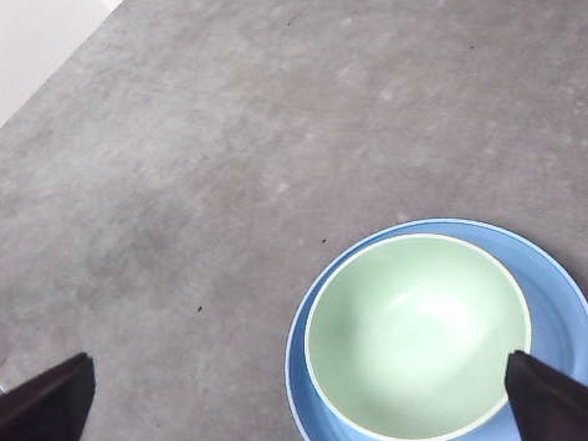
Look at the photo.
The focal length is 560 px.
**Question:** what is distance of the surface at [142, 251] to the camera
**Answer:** 540 mm

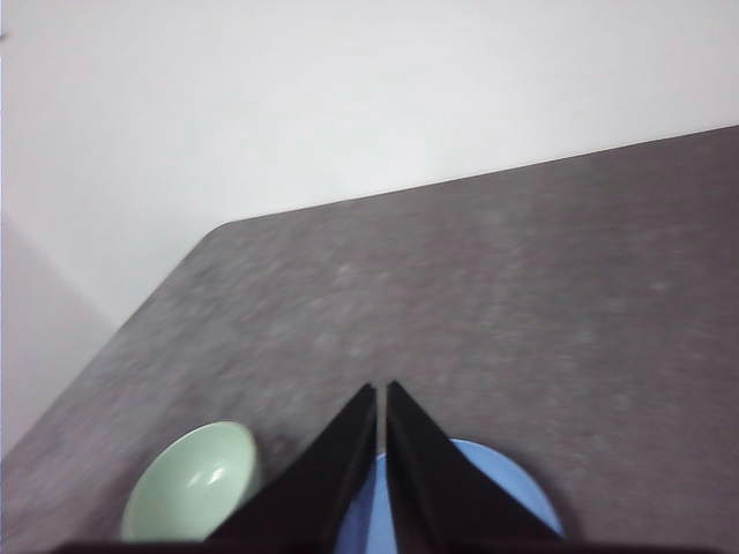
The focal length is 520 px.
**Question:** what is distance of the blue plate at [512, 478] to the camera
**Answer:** 394 mm

